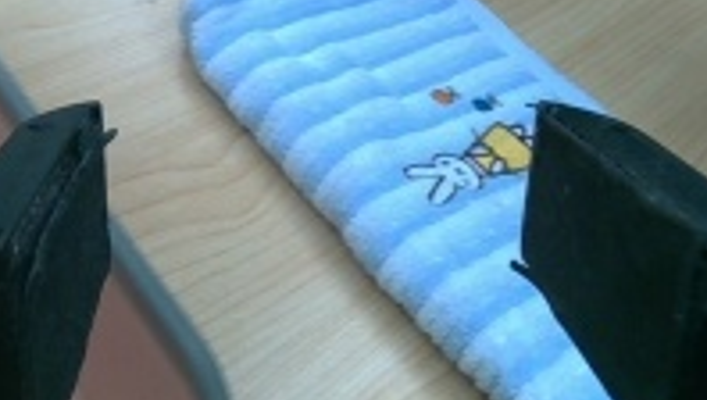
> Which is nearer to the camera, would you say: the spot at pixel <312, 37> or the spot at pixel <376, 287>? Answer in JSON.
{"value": "spot at pixel <376, 287>"}
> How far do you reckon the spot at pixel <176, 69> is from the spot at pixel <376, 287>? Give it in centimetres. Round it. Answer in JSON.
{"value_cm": 13}
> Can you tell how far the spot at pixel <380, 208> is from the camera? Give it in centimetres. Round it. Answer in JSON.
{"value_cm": 26}
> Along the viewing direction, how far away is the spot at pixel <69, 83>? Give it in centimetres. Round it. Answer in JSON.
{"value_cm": 30}
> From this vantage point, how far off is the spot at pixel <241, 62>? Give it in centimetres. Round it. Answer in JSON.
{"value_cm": 30}
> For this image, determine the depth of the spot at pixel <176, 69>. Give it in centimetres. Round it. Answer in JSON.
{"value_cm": 32}
